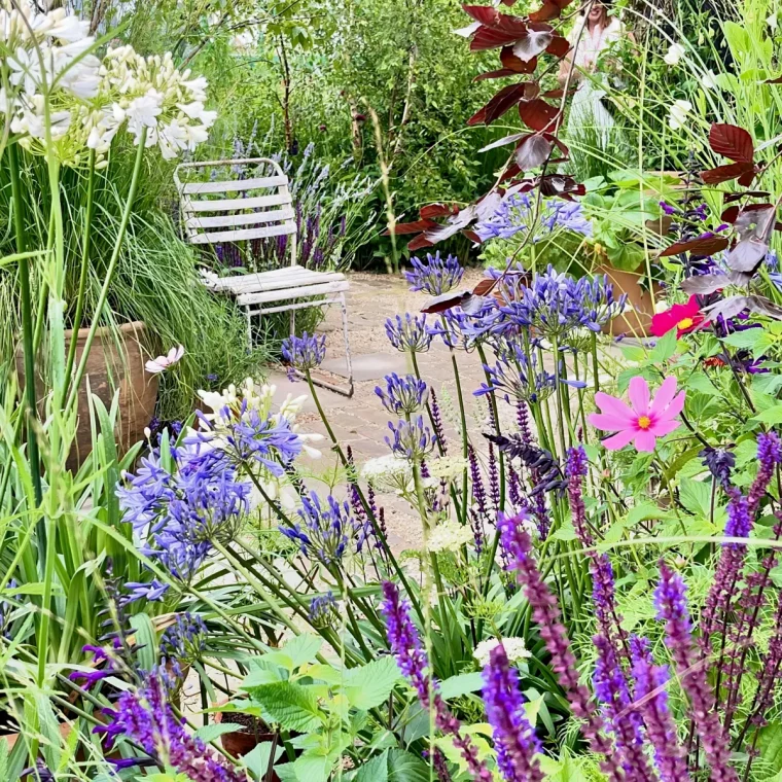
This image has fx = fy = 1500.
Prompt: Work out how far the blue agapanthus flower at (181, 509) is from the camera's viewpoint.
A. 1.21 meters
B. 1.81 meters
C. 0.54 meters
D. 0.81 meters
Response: B

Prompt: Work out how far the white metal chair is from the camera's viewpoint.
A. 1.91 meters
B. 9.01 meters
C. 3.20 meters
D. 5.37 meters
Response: D

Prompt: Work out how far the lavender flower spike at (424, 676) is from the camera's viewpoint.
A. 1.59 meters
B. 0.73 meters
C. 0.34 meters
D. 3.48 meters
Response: A

